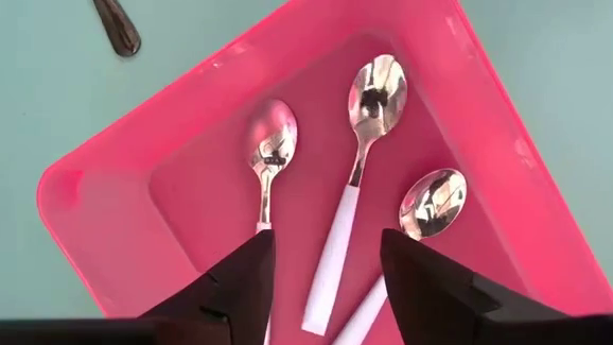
1. Where the shallow pink plastic bin at (149, 195) is the reference, is the shiny silver spoon at (270, 141) right or left of it in the photo?
Right.
2. Advancing 5 cm: do the gripper fingertips stop short of the shiny silver spoon at (270, 141)?
Yes.
3. On screen, must the shallow pink plastic bin at (149, 195) move down or up to reach the shiny silver spoon at (270, 141)?
Up.
